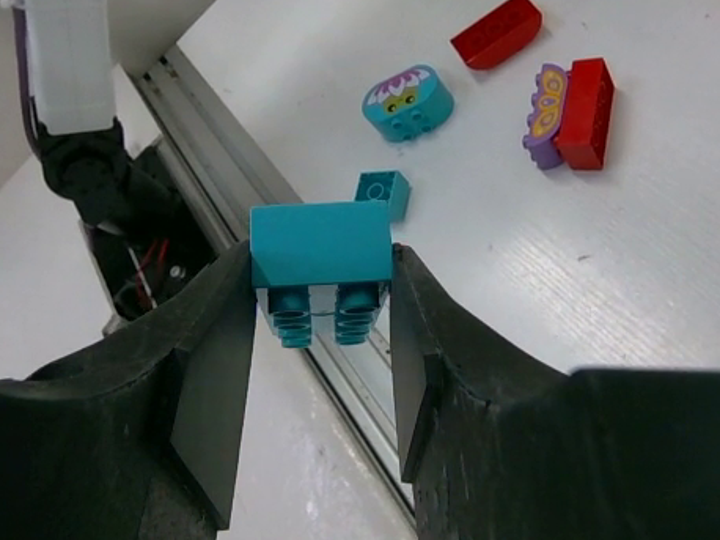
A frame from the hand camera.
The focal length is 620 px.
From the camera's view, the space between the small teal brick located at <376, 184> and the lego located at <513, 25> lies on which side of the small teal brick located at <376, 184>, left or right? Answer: Right.
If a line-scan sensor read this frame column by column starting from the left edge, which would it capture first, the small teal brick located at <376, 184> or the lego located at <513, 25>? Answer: The small teal brick.
